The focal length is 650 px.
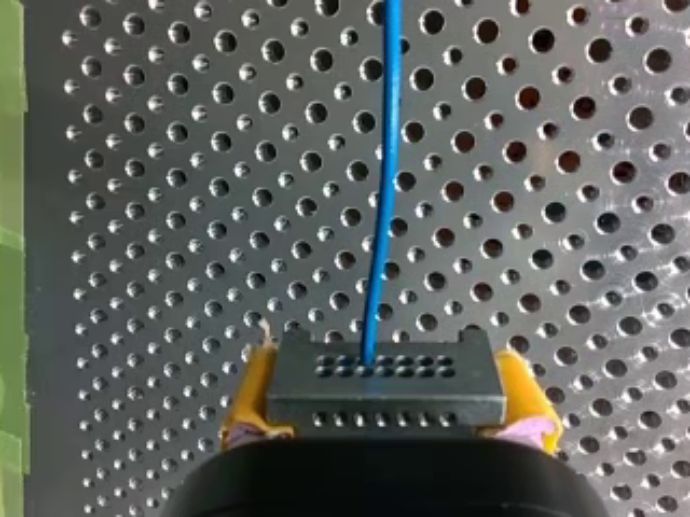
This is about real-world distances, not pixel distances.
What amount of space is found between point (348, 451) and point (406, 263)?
0.197m

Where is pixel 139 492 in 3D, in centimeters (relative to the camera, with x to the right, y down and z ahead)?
(-11.5, 13.1, 36.8)

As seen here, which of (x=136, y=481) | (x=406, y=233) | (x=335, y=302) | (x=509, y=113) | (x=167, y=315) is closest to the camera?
(x=509, y=113)

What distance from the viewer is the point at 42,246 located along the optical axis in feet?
1.066

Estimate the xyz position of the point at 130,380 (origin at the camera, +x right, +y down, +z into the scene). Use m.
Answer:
(-0.111, 0.063, 0.340)

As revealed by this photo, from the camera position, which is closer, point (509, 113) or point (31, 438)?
point (509, 113)

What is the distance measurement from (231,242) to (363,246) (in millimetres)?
61

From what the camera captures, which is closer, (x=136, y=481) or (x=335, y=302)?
(x=335, y=302)

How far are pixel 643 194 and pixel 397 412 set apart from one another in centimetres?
17.2

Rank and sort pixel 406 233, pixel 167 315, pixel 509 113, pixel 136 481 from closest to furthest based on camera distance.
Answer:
pixel 509 113
pixel 406 233
pixel 167 315
pixel 136 481

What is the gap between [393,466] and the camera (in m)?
0.078

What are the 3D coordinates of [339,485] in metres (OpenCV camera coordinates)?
(-0.001, 0.027, 0.076)

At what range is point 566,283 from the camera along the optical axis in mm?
261

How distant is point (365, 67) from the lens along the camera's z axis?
254 mm

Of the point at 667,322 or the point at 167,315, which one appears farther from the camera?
the point at 167,315

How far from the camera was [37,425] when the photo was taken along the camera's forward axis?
1.214 feet

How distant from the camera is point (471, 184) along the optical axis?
256 millimetres

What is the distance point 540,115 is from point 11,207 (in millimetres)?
248

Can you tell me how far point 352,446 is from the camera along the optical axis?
0.082 meters

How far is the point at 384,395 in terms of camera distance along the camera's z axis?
11.1 cm

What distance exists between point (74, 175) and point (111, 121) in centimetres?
3.6

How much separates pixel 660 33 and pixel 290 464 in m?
0.209

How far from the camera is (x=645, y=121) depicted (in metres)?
0.233
